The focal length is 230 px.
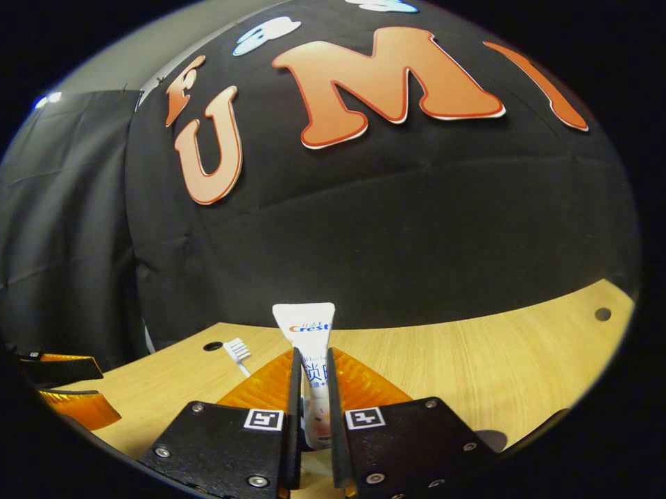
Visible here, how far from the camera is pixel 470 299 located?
337mm

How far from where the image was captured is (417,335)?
362mm

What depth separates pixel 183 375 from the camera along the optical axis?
299 millimetres

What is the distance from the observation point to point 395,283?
14.79 inches

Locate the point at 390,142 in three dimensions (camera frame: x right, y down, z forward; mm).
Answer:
(93, -187, 300)

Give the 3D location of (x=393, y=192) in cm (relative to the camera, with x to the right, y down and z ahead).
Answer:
(9.5, -10.0, 32.8)

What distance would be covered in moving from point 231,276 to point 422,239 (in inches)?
17.64

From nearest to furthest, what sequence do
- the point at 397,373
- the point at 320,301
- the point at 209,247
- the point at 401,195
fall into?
the point at 397,373, the point at 401,195, the point at 320,301, the point at 209,247

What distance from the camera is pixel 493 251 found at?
0.297 meters

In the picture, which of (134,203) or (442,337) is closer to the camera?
(442,337)

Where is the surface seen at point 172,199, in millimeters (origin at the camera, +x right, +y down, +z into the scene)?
(-486, -183, 537)

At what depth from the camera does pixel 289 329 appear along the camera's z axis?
158mm

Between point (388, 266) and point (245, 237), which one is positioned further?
point (245, 237)

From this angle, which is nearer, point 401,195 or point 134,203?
point 401,195

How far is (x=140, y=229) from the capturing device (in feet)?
1.808

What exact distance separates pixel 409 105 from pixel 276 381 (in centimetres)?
40.6

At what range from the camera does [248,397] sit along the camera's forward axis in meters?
0.078

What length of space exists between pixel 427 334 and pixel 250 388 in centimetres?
35.7

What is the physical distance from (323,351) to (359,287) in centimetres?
26.4

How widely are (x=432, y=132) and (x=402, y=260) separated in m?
0.242

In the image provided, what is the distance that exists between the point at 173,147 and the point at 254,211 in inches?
17.12

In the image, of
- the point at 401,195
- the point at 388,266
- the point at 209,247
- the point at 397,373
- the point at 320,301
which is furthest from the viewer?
the point at 209,247

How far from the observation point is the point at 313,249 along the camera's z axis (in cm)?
40.9
